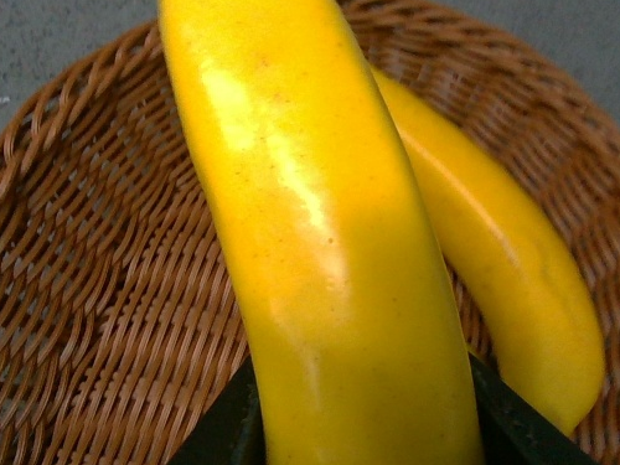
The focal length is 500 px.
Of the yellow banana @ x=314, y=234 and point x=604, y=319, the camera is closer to the yellow banana @ x=314, y=234.
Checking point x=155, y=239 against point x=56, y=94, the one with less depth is point x=56, y=94.
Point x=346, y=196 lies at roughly 2.9 in from the camera.
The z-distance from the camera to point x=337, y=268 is 2.8 in.
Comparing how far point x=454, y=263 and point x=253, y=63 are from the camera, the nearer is point x=253, y=63.
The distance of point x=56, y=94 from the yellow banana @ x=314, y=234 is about 5.8 in.
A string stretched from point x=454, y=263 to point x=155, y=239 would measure 5.0 in.
